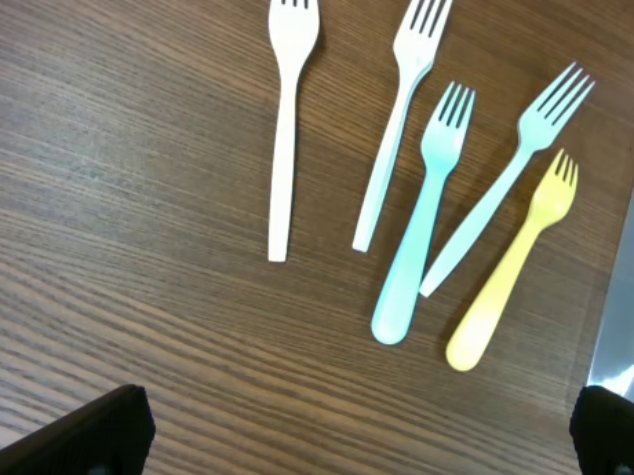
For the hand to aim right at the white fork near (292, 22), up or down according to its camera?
Up.
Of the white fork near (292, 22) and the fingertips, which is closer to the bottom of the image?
The fingertips.
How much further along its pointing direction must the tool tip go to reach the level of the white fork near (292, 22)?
Roughly 205 millimeters.
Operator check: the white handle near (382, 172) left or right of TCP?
Right.
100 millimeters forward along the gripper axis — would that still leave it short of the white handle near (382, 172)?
Yes.
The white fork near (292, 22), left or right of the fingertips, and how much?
40 millimeters to the left.
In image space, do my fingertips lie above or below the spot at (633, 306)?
Below.
